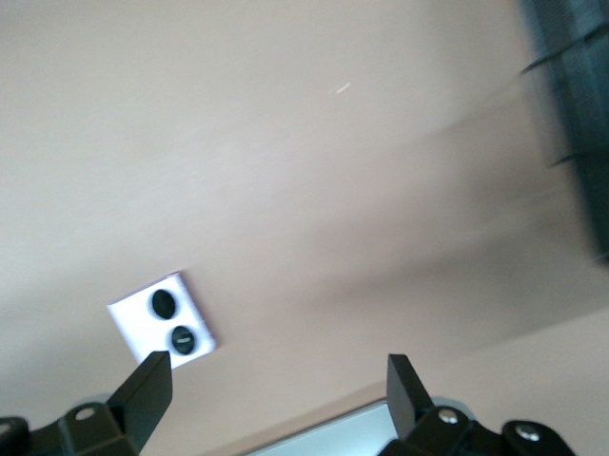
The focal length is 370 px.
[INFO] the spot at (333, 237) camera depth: 13.8 inches
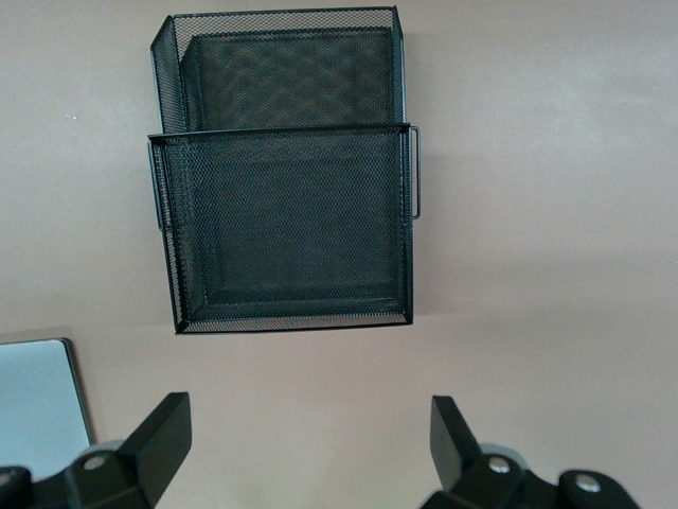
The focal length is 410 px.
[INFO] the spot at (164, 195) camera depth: 16.1 inches
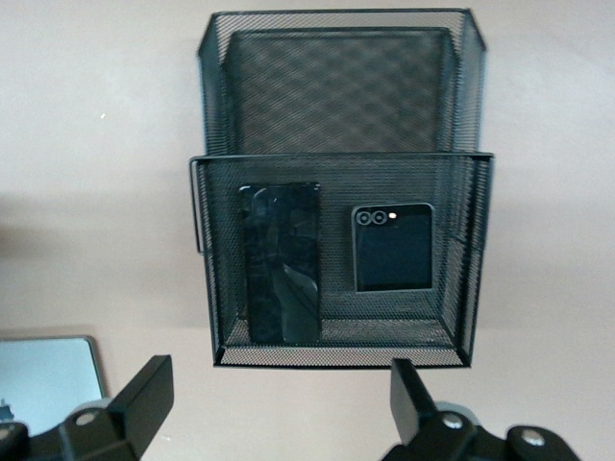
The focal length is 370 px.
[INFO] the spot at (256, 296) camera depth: 13.8 inches
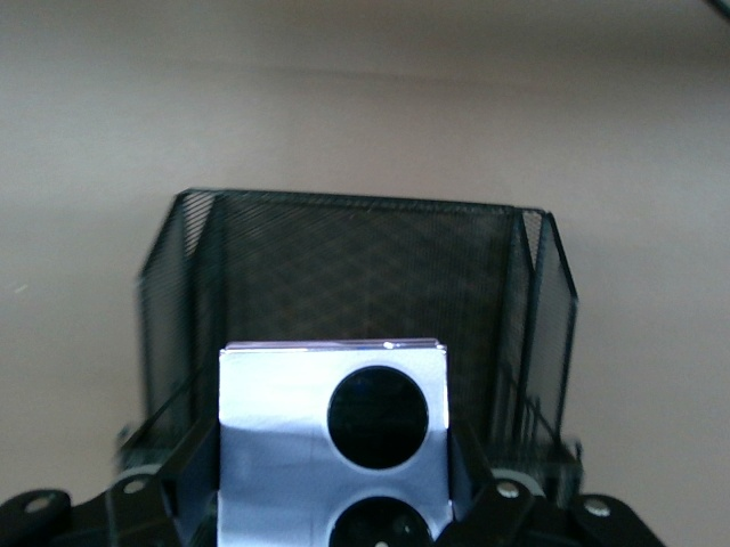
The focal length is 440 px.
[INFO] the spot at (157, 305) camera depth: 10.0 inches
